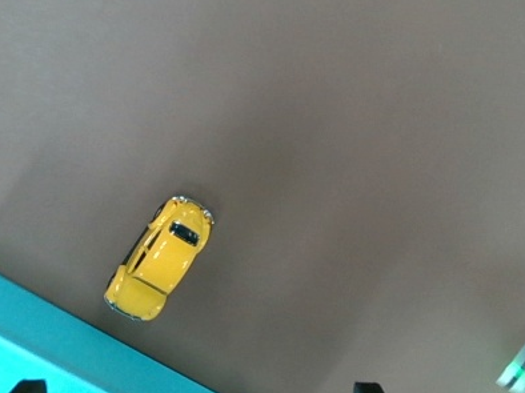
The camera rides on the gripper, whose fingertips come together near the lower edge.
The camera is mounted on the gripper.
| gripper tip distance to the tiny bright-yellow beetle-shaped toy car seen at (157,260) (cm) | 21.9 |
